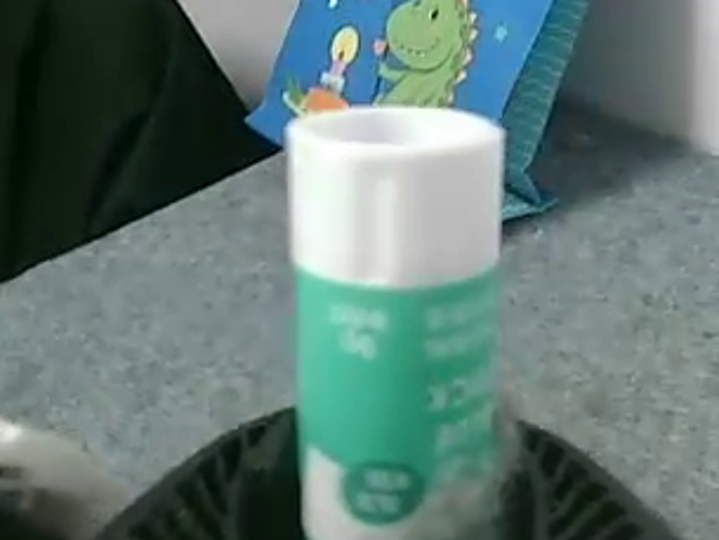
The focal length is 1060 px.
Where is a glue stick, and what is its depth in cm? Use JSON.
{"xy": [392, 182], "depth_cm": 9.1}
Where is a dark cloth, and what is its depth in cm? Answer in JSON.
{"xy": [31, 97], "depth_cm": 75.7}
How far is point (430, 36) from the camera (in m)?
0.543
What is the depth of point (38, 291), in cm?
56.4
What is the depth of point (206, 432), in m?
0.446
